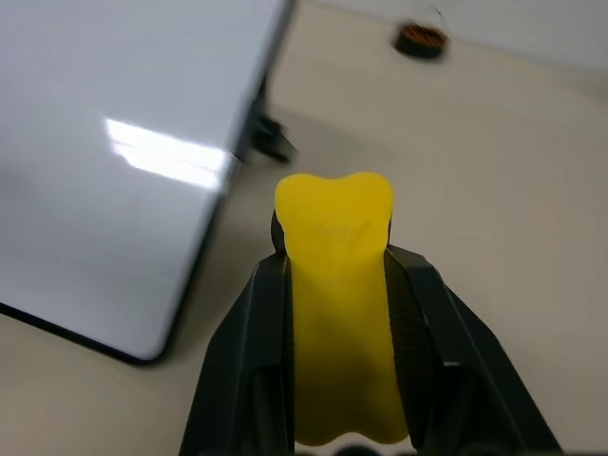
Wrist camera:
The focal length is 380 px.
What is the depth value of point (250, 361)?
Approx. 62 millimeters
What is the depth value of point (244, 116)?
Approx. 163 millimeters
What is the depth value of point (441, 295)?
Approx. 71 millimeters
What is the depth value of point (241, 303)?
Approx. 74 millimeters
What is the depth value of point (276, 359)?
Approx. 61 millimeters
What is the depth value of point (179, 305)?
Approx. 159 millimeters
